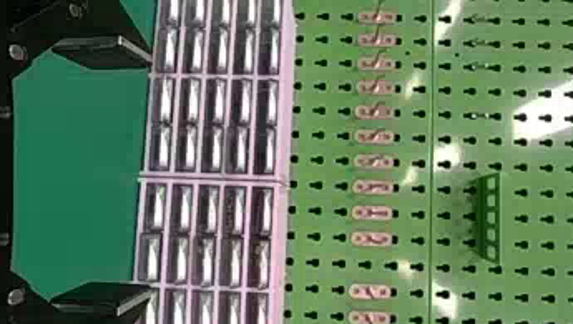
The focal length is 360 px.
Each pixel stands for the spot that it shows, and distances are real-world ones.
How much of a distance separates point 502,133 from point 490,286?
11.64 inches

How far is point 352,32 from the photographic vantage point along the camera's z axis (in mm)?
734

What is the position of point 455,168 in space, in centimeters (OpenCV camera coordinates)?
(33.0, 1.3, 67.5)

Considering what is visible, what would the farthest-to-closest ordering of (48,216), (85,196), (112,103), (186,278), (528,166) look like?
(528,166)
(186,278)
(112,103)
(85,196)
(48,216)

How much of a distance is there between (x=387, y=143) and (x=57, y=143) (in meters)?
0.532

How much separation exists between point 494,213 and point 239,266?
47.2 centimetres

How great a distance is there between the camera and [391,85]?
2.330 ft

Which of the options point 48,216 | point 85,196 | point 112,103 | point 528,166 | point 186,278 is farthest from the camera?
point 528,166

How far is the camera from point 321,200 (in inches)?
27.36

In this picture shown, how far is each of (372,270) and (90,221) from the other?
47.4cm

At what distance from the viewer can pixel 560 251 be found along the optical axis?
63.0 cm

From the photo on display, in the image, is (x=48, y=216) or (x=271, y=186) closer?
(x=48, y=216)

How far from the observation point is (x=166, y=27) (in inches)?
23.68

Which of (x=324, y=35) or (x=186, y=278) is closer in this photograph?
(x=186, y=278)

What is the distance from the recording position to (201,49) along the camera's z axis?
0.598 m

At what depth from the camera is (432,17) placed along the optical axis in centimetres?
71.9

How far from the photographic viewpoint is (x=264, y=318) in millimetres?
524

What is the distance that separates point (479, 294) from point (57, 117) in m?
0.717

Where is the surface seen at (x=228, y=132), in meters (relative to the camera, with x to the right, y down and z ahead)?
(-0.089, -0.046, 0.570)

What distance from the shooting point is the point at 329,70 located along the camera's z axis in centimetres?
72.9

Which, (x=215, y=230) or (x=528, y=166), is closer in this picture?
(x=215, y=230)

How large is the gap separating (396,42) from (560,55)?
1.072 ft

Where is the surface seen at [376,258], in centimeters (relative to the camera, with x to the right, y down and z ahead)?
(17.1, 18.4, 66.7)
